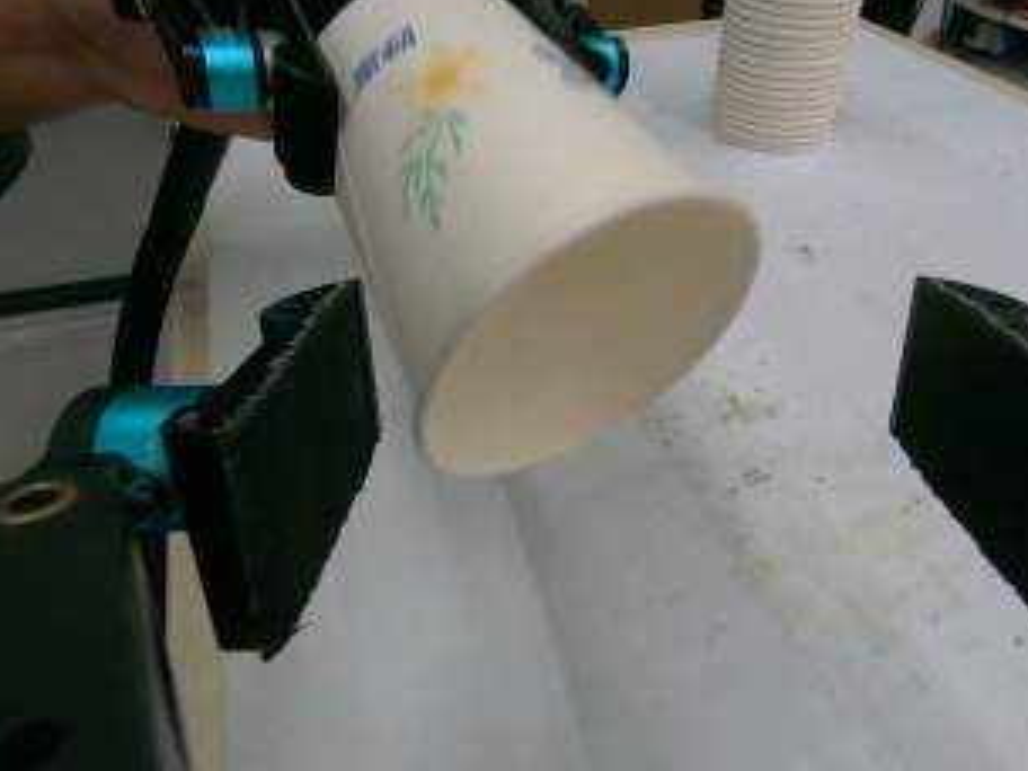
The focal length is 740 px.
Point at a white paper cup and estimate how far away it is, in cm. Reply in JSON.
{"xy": [559, 255], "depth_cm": 11.2}
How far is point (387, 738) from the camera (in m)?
0.175
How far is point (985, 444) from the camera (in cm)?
8.9
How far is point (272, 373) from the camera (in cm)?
8.0
